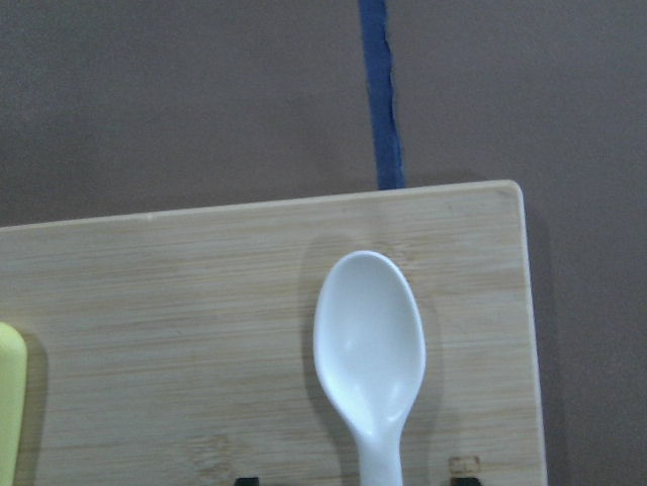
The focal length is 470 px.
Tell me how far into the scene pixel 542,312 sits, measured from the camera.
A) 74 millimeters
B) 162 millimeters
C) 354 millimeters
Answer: B) 162 millimeters
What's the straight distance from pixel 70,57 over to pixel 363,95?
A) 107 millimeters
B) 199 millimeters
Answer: A) 107 millimeters
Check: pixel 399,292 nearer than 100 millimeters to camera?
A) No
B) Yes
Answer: A) No
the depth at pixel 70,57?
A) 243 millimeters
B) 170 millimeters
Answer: B) 170 millimeters
